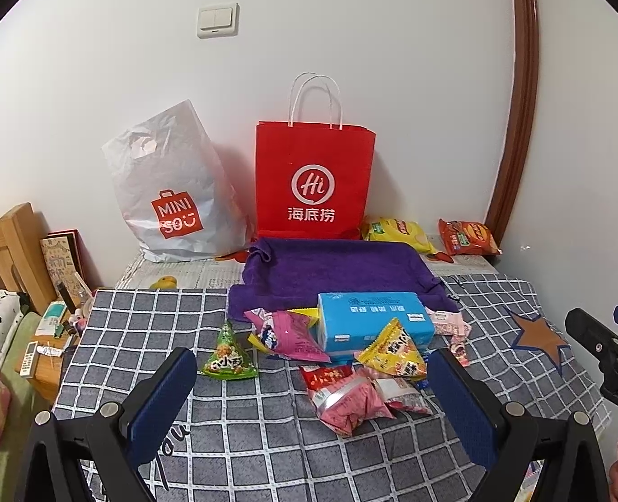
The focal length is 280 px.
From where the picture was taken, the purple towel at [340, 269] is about 0.549 m away.
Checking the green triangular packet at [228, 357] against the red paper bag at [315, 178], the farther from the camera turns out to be the red paper bag.
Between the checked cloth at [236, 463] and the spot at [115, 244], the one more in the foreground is the checked cloth at [236, 463].
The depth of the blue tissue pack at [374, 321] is 0.346 m.
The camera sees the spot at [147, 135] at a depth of 0.378 m.
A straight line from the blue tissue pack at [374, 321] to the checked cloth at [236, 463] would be 0.241 m long.
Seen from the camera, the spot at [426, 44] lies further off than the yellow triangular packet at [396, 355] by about 0.188 m.
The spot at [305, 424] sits 0.262 m from the camera.
